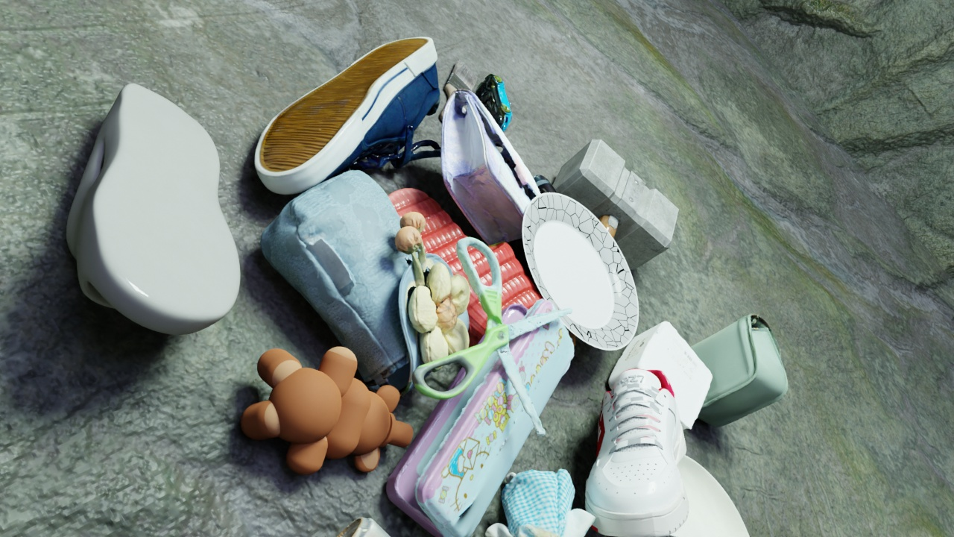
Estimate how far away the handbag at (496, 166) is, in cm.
75.8
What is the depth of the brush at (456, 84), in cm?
92.2
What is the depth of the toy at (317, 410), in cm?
51.6
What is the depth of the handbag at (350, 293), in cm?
57.8
